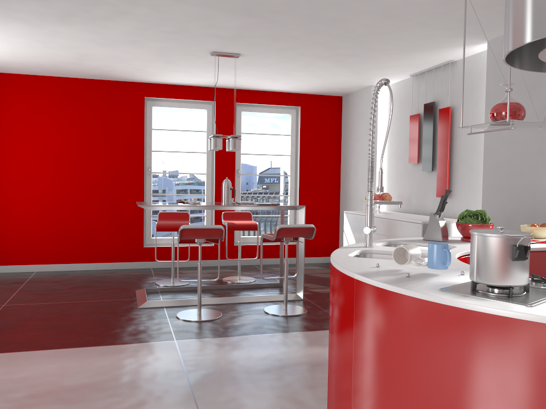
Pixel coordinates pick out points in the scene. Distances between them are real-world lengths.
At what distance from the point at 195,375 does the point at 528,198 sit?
3068 millimetres

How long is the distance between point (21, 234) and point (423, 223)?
16.7 ft

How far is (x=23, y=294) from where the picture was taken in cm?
535

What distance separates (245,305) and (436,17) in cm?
315

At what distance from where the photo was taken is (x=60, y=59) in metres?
5.73

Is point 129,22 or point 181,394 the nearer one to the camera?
point 181,394

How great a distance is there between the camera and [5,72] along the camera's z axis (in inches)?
255

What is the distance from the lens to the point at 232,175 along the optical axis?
24.3ft

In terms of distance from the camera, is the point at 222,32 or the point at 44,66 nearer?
the point at 222,32

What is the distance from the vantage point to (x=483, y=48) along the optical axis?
5005 mm

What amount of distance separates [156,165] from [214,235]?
311 cm

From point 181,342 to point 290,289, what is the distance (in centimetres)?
217

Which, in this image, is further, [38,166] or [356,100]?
[356,100]

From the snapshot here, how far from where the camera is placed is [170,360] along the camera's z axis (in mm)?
3460

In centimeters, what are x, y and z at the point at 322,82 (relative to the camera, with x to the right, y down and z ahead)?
(67, -165, 679)

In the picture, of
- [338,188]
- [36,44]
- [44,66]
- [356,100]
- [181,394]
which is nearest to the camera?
[181,394]

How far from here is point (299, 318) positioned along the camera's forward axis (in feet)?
15.1

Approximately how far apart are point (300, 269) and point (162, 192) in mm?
2822

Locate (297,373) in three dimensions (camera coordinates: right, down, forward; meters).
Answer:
(0.16, 1.10, 3.28)

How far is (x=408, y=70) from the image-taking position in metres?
6.05

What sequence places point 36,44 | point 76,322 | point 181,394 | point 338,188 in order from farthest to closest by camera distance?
point 338,188 → point 36,44 → point 76,322 → point 181,394

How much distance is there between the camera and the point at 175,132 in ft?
23.9

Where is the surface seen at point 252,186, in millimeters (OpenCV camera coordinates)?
(-311, -276, 7645)
